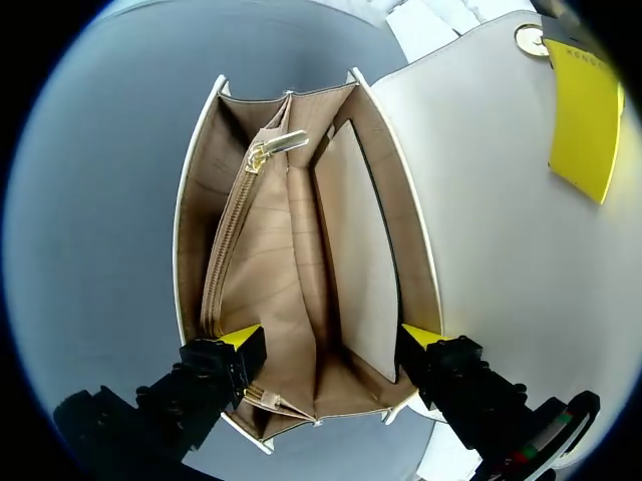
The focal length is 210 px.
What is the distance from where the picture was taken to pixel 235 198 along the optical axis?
71 mm

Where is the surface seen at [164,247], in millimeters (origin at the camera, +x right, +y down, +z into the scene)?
(-138, -1, 133)

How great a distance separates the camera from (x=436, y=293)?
0.087 m

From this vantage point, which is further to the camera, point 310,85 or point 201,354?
point 310,85

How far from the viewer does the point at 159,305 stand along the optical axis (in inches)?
5.01

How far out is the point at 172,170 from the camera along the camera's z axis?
0.135 meters

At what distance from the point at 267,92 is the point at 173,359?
28.2cm

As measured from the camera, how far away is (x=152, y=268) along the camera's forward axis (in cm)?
12.6

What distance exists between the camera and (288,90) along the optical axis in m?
0.191

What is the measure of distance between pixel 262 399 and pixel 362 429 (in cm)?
25.9

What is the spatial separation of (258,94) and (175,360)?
0.900 ft

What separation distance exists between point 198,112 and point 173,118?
1.05 inches

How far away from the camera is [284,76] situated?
18.9 centimetres

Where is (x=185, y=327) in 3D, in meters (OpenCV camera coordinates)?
(-0.063, 0.033, 0.069)

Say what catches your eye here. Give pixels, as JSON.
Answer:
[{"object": "zip pocket", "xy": [233, 235]}]

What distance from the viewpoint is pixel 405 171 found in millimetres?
96
